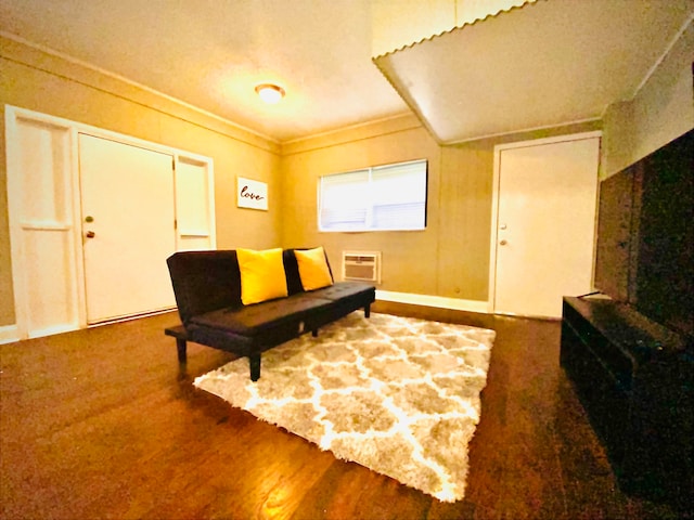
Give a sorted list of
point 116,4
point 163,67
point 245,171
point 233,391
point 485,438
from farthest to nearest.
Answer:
point 245,171
point 163,67
point 116,4
point 233,391
point 485,438

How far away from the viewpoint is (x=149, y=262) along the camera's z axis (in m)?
3.17

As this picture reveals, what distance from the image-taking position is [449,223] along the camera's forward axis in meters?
3.56

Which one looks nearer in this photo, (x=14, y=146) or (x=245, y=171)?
(x=14, y=146)

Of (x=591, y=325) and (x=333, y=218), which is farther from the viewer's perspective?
(x=333, y=218)

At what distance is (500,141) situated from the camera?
3242mm

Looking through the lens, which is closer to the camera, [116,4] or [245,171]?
[116,4]

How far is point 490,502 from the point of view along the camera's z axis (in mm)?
874

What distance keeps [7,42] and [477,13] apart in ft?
12.3

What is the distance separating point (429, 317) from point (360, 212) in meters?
2.00

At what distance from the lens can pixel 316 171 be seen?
4566mm

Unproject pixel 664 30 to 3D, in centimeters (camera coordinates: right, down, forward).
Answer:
(205, -148, 171)

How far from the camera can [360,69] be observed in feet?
8.95

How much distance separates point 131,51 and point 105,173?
122 centimetres

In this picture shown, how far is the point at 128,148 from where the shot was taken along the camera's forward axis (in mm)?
2969

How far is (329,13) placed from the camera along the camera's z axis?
2.04 meters

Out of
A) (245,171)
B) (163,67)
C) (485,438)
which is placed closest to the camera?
(485,438)

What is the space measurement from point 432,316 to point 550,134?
2471 mm

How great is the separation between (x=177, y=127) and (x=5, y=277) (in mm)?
2295

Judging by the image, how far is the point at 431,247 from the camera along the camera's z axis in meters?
3.69

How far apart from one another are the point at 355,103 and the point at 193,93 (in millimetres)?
1974

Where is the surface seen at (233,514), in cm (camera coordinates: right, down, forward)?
(-36, 80, 84)

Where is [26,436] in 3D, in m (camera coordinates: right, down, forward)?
(-1.44, 0.79, 1.19)
